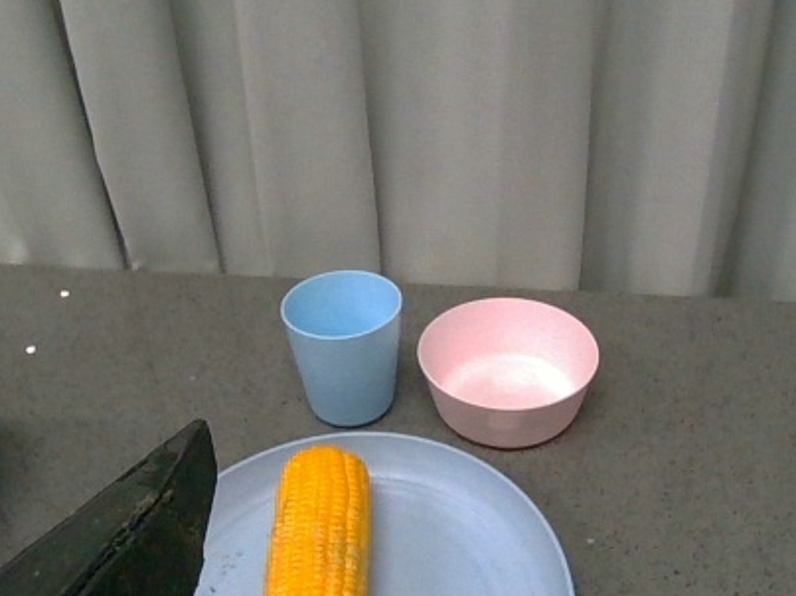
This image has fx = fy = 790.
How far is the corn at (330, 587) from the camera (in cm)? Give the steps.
Physical size ≈ 4.9 cm
Edges: (266, 584), (368, 589)
Size in the image = √((368 - 266)² + (589 - 584)²) = 102 px
Distance = focal length × physical size / size in the image = 790 × 4.9 / 102 = 38.0 cm
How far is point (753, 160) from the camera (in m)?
0.643
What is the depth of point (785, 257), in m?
0.658
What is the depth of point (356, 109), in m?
0.601
